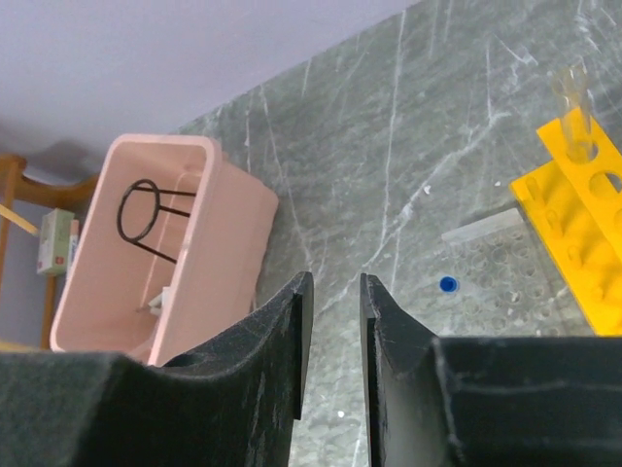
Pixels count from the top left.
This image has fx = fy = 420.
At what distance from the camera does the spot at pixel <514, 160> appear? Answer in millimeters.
About 413 millimeters from the camera.
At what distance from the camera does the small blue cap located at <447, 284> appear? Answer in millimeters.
About 345 millimeters from the camera.
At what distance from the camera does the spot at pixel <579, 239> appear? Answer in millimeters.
About 352 millimeters from the camera.
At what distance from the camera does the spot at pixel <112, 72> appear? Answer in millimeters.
About 635 millimeters from the camera.
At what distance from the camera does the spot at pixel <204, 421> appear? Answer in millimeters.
About 53 millimeters from the camera.
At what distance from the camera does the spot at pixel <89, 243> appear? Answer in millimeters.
About 574 millimeters from the camera.
